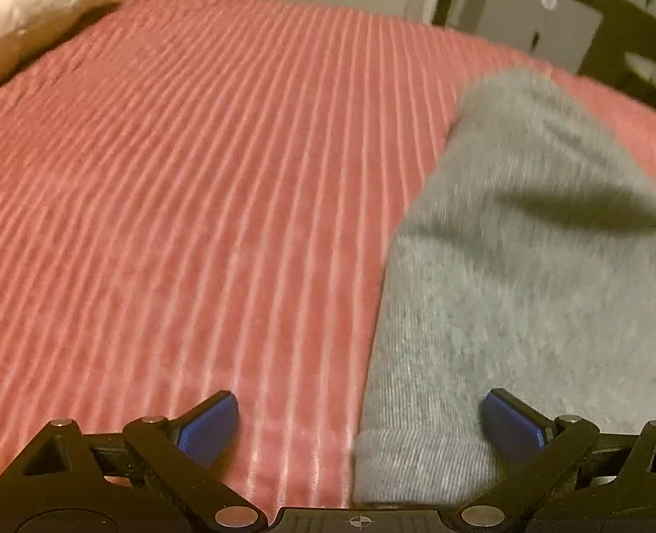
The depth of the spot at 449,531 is 54 mm.
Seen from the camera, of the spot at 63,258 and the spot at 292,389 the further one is the spot at 63,258.
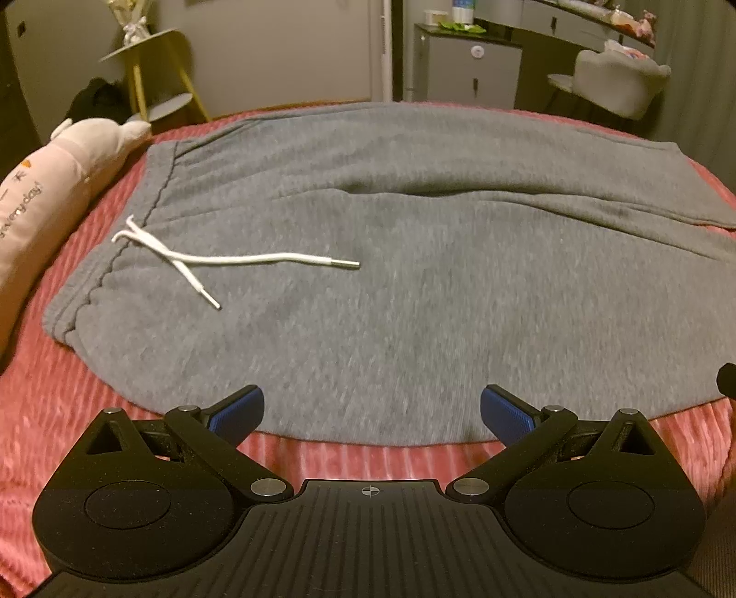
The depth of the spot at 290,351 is 240 mm.
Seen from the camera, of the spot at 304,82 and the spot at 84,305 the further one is the spot at 304,82.
